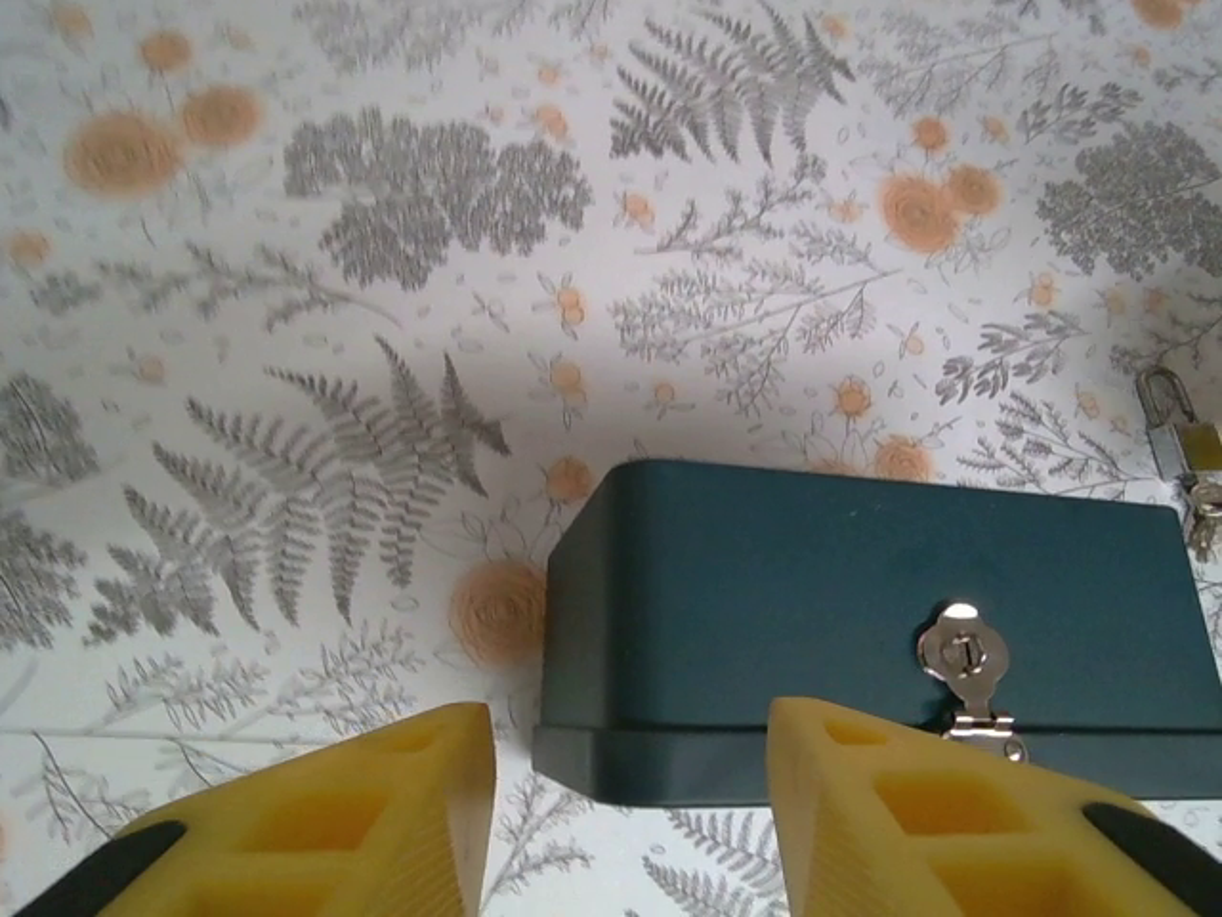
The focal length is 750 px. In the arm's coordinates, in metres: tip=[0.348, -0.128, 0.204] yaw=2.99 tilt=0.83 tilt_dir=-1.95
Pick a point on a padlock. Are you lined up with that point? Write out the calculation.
Padlock: at (1186, 444)
Spot straight below the gripper: (506, 730)
Offset right in the picture ≈ 0.335 m
Offset up in the picture ≈ 0.132 m
Picture right, in the arm's axes = (cos(yaw), sin(yaw)) = (cos(2.99), sin(2.99)) = (-0.989, 0.151)
Picture up, in the arm's axes = (-sin(yaw), cos(yaw)) = (-0.151, -0.989)
Move = offset right × picture right + offset up × picture up = 0.335 × (-0.989, 0.151) + 0.132 × (-0.151, -0.989) = (-0.351, -0.080) m
New position = tip + move = (0.348, -0.128) + (-0.351, -0.080) = (-0.003, -0.208) m
Distance to move = √((-0.351)² + (-0.080)²) = 0.360 m
Lined up (within 0.02 m)? 0.360 ≥ 0.02, so no
